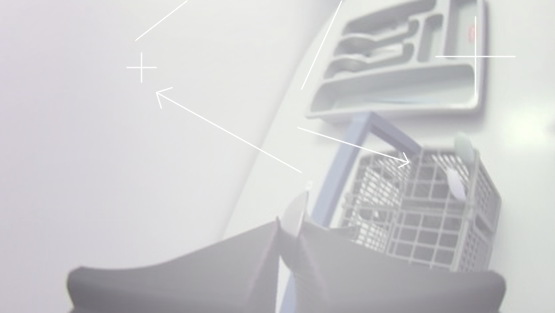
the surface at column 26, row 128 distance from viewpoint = 19.9 in
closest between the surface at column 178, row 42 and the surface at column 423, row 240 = the surface at column 423, row 240
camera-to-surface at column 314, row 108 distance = 24.7 in
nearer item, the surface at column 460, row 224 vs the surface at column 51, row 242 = the surface at column 460, row 224
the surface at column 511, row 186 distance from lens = 11.0 in
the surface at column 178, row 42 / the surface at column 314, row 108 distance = 15.5 in
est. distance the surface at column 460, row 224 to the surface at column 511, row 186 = 5.4 in
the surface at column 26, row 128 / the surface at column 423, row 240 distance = 30.0 in
